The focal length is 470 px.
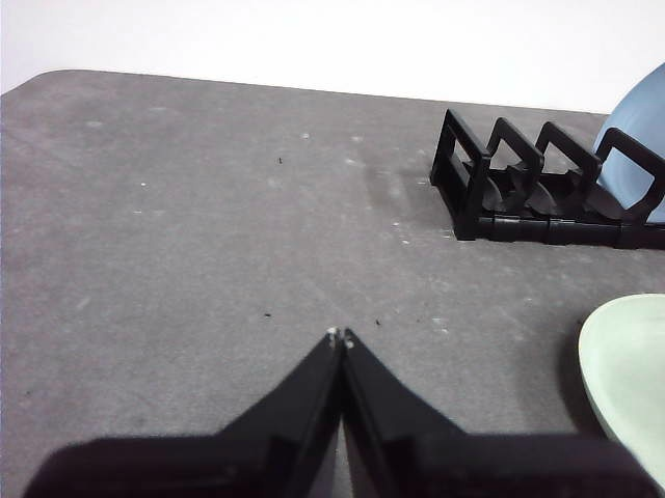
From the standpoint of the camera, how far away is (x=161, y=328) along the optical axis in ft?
0.949

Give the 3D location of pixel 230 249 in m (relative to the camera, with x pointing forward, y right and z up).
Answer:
(0.364, -0.085, 0.000)

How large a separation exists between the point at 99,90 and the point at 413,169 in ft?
1.422

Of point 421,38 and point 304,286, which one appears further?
point 421,38

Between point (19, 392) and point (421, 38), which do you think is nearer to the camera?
point (19, 392)

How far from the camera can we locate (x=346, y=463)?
0.760ft

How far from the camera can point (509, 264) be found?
1.277 ft

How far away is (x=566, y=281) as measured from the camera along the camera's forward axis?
376mm

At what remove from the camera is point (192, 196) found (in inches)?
16.73

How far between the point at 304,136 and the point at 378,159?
0.327 feet

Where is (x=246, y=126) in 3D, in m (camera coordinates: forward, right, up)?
(0.581, -0.115, 0.153)

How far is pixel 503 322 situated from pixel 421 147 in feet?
1.023

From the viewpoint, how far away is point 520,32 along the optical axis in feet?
2.362

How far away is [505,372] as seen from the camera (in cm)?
29.0

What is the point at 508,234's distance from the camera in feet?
1.363

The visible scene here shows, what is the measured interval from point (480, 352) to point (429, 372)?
0.041 meters

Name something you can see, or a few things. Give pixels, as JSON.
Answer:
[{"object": "plate rack", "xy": [540, 191]}]

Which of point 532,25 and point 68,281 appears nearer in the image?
point 68,281
